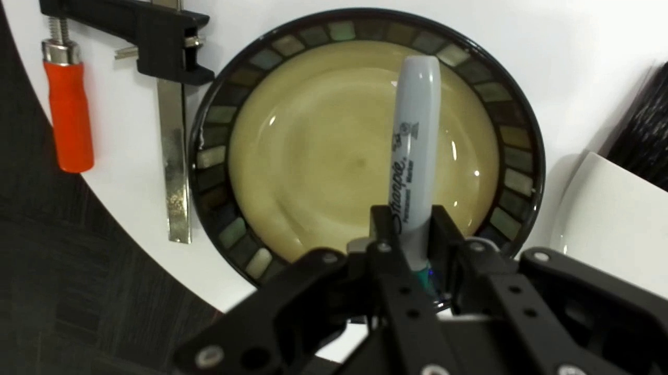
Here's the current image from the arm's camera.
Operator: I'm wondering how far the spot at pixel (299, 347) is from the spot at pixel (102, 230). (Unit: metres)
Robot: 1.458
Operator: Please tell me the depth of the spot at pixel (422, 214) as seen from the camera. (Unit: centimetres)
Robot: 15.5
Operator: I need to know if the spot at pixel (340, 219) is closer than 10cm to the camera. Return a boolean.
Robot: False
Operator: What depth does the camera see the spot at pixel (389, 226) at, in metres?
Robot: 0.145
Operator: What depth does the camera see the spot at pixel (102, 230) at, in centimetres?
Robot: 132.2
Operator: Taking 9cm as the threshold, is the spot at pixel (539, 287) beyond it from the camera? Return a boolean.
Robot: True
